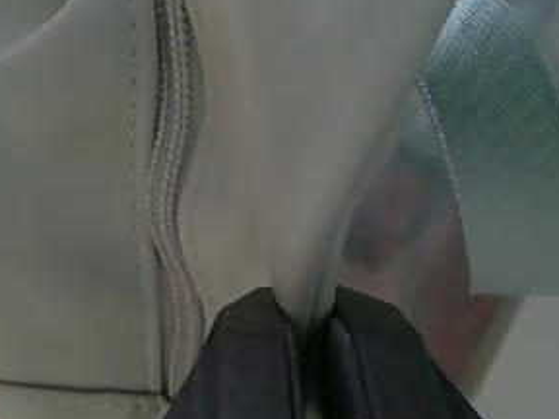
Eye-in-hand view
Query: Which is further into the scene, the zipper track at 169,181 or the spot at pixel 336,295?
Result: zipper track at 169,181
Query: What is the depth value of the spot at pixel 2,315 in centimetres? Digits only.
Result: 14
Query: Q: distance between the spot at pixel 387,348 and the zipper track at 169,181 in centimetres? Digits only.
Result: 5
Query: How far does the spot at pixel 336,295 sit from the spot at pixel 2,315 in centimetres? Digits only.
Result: 7
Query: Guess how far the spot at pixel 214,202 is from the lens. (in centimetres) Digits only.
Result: 11
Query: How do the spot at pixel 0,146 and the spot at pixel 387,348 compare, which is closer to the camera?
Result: spot at pixel 387,348
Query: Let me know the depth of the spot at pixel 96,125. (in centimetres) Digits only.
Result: 12
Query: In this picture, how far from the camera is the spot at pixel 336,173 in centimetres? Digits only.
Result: 9
